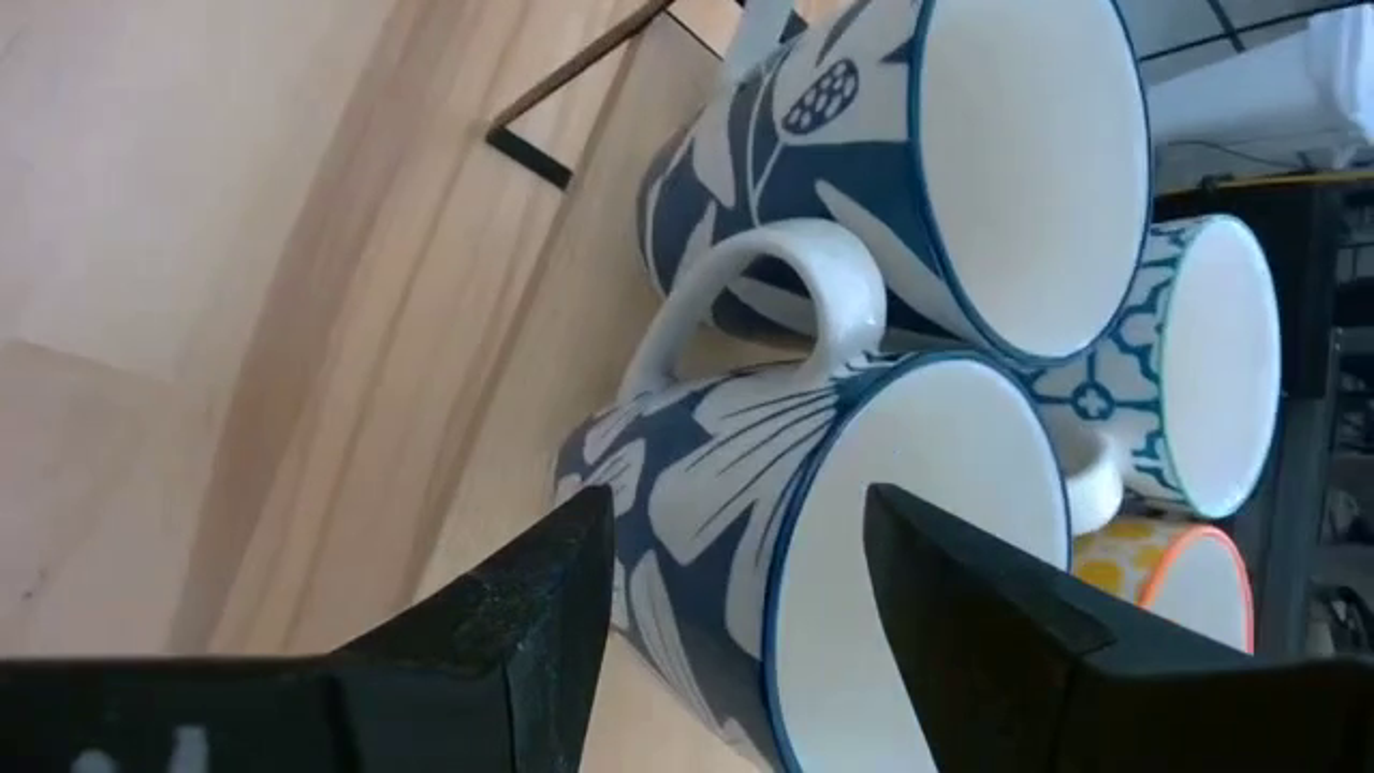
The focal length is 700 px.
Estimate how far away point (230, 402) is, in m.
0.276
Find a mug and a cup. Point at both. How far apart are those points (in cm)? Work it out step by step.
Mug: at (737, 458), depth ≈ 12.1 cm
Cup: at (1166, 565), depth ≈ 16.8 cm
Offset in the image plane ≈ 11.4 cm
Depth offset = 16.8 - 12.1 = 4.7 cm
Distance = √(offset in the image plane² + depth offset²) = √(11.4² + 4.7²) = 12.3 cm
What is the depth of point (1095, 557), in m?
0.176
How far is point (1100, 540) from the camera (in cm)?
17.9
